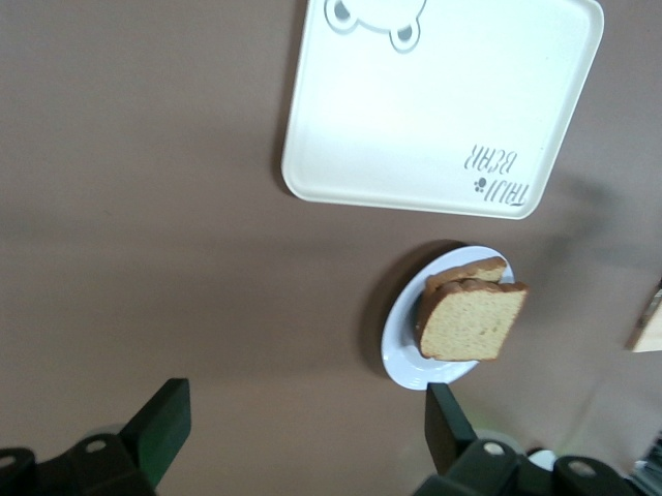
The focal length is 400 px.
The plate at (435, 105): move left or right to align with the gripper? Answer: Left.
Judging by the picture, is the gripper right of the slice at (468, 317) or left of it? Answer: Left.
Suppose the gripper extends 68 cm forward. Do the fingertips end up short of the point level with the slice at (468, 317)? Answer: No.
